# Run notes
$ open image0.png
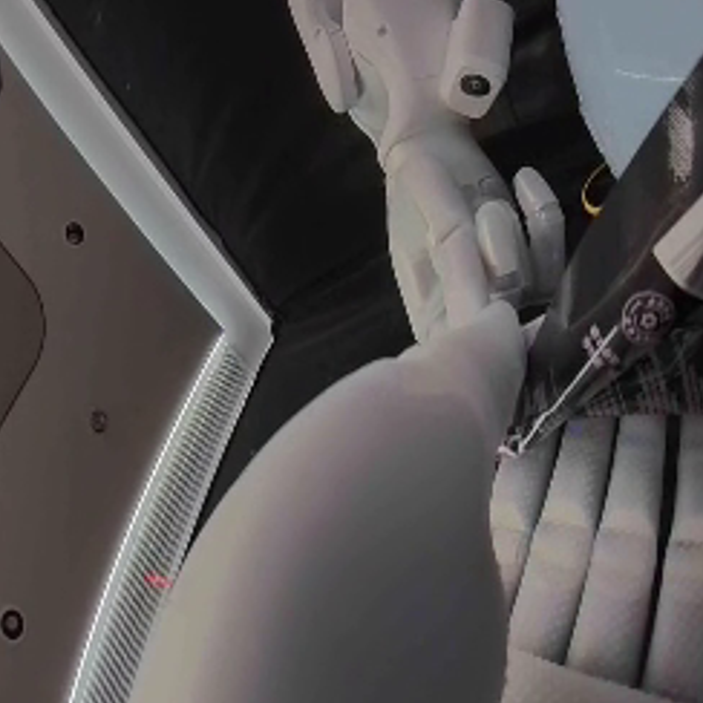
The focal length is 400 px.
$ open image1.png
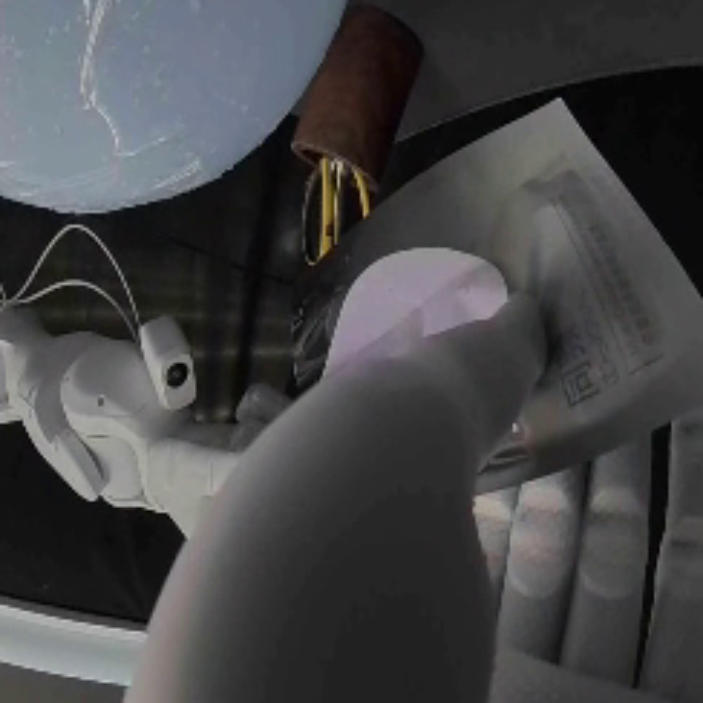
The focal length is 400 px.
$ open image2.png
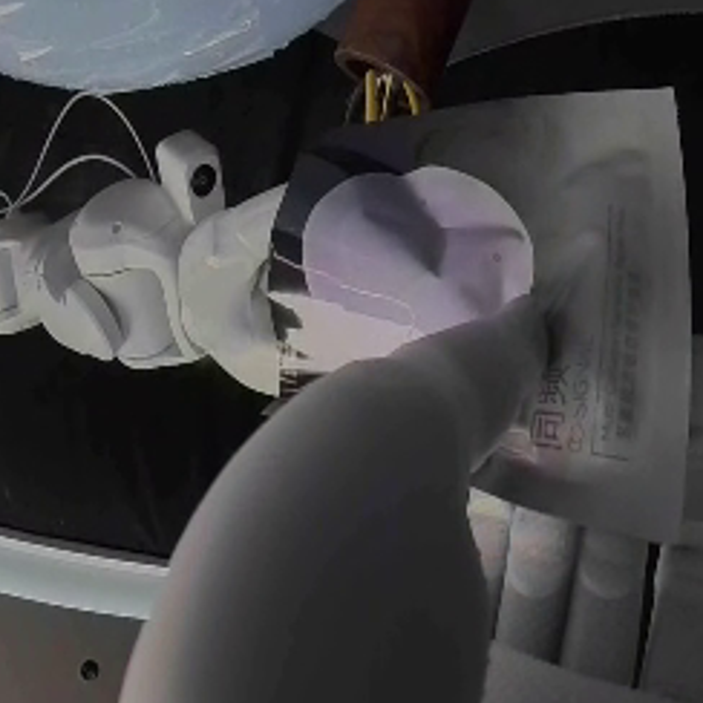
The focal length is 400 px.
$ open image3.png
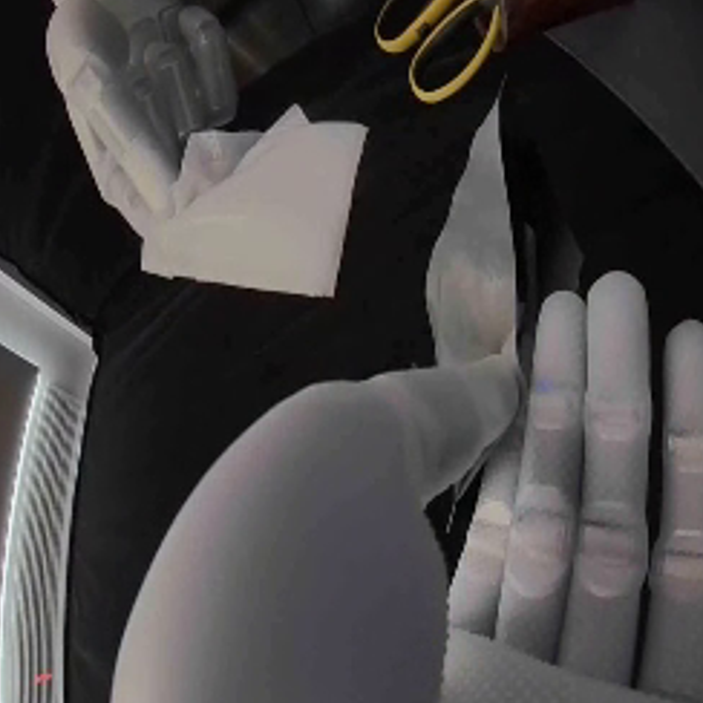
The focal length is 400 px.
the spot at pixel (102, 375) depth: 4.4 feet
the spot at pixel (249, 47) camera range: 3.3 feet
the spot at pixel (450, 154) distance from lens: 2.6 feet
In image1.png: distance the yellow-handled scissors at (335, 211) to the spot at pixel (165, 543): 4.3 feet
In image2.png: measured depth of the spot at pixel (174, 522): 4.6 feet
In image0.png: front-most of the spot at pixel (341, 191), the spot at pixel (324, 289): the spot at pixel (341, 191)
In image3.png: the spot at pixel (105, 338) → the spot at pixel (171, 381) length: 2.1 feet
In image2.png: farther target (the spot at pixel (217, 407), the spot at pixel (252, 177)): the spot at pixel (217, 407)
